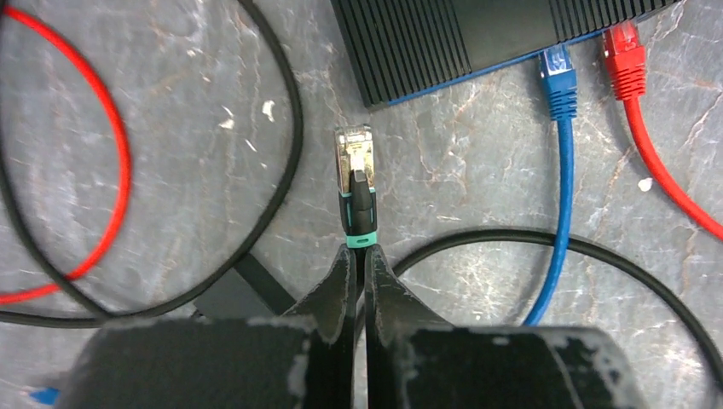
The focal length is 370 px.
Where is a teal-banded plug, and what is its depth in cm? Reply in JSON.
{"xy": [352, 136], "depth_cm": 11.9}
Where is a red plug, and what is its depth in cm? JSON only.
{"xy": [621, 38], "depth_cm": 16.4}
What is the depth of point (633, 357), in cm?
20.8
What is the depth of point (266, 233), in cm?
21.5
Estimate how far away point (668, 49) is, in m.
0.179
